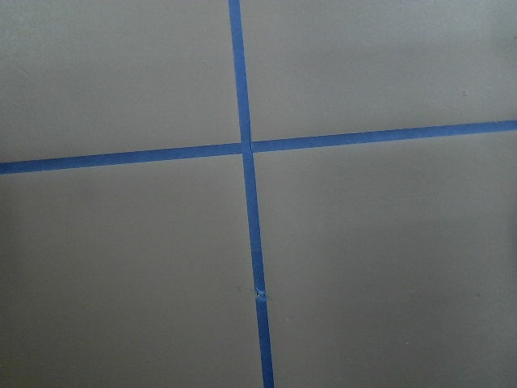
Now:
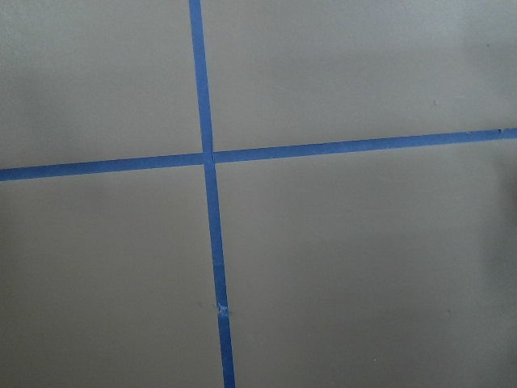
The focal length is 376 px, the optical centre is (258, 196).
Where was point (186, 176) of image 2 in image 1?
[225, 165]
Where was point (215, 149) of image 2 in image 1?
[253, 139]
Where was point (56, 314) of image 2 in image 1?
[100, 298]
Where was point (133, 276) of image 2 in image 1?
[175, 261]
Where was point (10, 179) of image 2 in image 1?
[57, 169]
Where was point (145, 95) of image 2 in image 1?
[186, 87]
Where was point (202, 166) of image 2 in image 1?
[240, 155]
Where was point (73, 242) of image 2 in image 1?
[118, 229]
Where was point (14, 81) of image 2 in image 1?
[61, 74]
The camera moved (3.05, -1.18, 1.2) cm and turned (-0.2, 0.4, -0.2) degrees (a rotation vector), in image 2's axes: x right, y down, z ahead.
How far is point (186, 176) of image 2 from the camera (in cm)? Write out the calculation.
Match in image 1: (225, 165)
Lens distortion: small
Without the rotation = (225, 165) rotated by (0.2, -0.4, 0.2) degrees = (222, 164)
Disparity in x = 222 - 186 = 36 px
Pixels from centre = 222 - 258 = -36 px
Depth = (focal length · move right - pixels from centre · move ahead) / disparity = (376 · 3.05 - (-36) · 1.2) / 36 = (1146.8 - (-43.2)) / 36 = 1190 / 36 = 33.1 cm
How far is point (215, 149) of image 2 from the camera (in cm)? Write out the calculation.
Match in image 1: (253, 139)
Lens distortion: small
Without the rotation = (253, 139) rotated by (0.2, -0.4, 0.2) degrees = (251, 138)
Disparity in x = 251 - 215 = 36 px
Pixels from centre = 251 - 258 = -7 px
Depth = (focal length · move right - pixels from centre · move ahead) / disparity = (376 · 3.05 - (-7) · 1.2) / 36 = (1146.8 - (-8.4)) / 36 = 1155.2 / 36 = 32.1 cm
